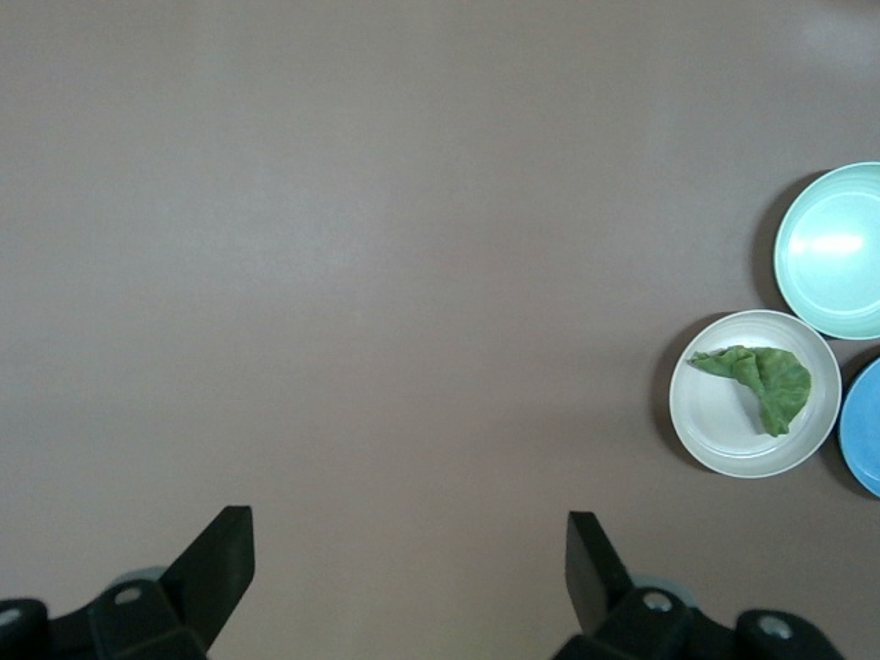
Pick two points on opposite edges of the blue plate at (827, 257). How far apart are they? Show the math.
Physical size ~ 18.1 cm
Edge pixels: (827, 173), (827, 334)
Size in the image = 334 - 173 = 161 px
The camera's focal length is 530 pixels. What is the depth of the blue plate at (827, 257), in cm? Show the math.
Depth = focal length * physical size / size in the image = 530 * 18.1 / 161 = 59.6 cm
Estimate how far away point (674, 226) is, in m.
0.620
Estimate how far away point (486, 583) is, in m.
0.665
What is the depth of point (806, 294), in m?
0.614
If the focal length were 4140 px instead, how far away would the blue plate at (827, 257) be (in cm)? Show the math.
Depth = focal length * physical size / size in the image = 4140 * 18.1 / 161 = 465.4 cm
